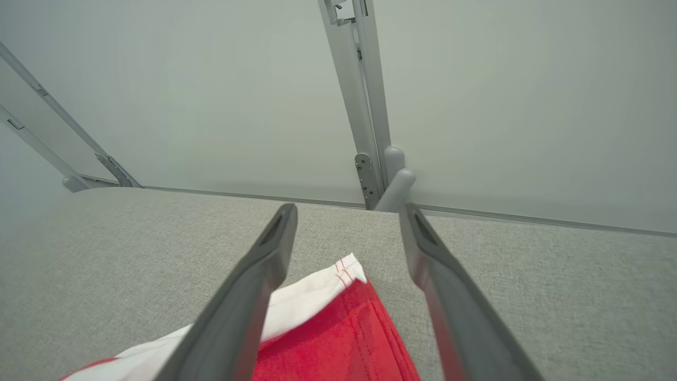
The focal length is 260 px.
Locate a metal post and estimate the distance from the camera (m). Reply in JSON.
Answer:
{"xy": [365, 105], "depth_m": 0.465}

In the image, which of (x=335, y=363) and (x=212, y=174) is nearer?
(x=335, y=363)

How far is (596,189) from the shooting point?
41.6 centimetres

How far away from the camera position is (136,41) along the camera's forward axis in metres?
0.518

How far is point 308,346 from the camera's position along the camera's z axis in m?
0.176

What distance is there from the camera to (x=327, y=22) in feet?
1.266

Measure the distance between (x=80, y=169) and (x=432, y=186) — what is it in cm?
123.3

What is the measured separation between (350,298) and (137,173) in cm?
105.6

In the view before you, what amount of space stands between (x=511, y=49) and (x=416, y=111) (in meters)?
0.152

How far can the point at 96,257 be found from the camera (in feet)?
0.953

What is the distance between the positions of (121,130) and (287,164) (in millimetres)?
570

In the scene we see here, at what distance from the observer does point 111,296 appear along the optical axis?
241mm

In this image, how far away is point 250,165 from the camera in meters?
0.675

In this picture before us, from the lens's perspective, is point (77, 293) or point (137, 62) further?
point (137, 62)

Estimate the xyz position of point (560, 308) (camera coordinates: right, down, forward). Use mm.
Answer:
(143, 76, 162)

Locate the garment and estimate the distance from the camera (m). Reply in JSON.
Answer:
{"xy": [338, 328], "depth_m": 0.181}

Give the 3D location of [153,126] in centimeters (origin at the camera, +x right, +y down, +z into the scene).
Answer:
(-50.2, -17.3, 69.9)

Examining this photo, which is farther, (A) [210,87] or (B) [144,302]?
(A) [210,87]

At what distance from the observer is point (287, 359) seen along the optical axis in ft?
0.568
